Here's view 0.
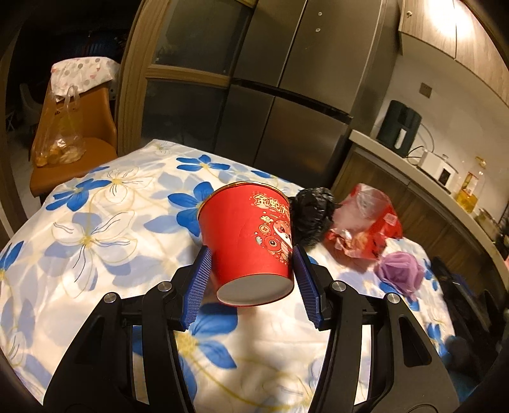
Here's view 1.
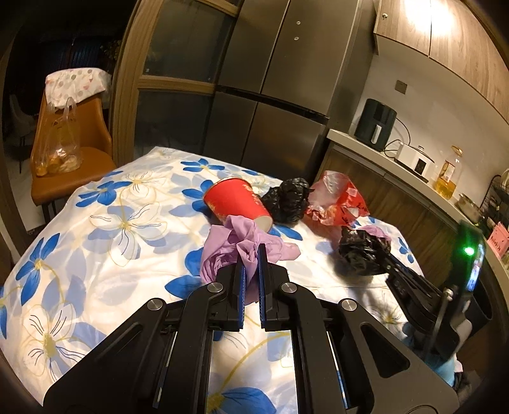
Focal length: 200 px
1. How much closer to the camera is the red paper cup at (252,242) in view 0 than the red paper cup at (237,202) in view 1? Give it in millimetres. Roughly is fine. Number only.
138
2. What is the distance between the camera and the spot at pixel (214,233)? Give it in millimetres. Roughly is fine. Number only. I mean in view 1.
127
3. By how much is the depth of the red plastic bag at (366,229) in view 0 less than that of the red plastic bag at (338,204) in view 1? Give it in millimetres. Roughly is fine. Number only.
88
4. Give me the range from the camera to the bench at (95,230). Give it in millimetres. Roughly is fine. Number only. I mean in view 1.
181
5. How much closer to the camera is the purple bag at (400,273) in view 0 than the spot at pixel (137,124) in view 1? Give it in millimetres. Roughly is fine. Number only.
649
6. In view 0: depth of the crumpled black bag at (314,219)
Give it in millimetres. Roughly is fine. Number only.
206
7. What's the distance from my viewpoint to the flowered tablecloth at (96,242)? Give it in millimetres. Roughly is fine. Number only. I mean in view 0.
143
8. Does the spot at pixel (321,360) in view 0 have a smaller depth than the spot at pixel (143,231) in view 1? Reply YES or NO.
YES
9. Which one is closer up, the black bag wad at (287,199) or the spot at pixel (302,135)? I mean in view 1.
black bag wad at (287,199)
